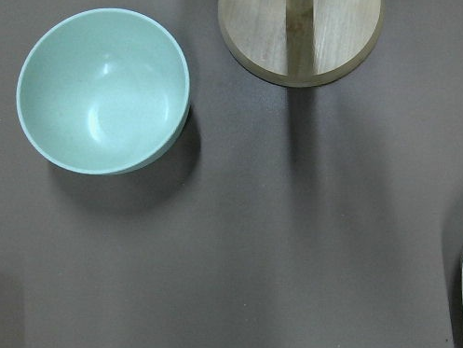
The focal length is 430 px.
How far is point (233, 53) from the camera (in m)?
0.387
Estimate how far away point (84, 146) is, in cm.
36.3
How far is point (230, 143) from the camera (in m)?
0.377
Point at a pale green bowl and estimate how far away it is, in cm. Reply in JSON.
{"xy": [104, 86], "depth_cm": 37.8}
